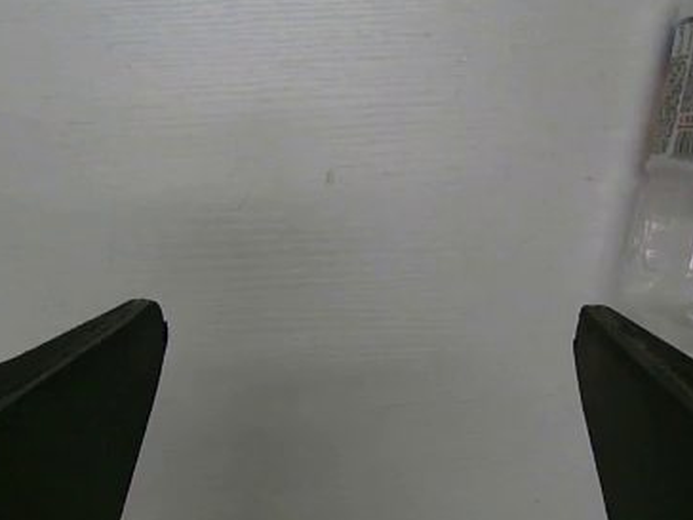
Operator: What's the depth to pixel (610, 20)? Use mm.
Robot: 339
Operator: dist pixel (187, 280) to pixel (507, 256)? Use mm.
Robot: 148
Operator: How much distance lies between pixel (107, 23) and pixel (524, 181), point to point? Use mm.
Robot: 196
Operator: Say the depth of pixel (284, 210). Use mm.
Robot: 335
Operator: Say the depth of pixel (507, 256). Use mm.
Robot: 351
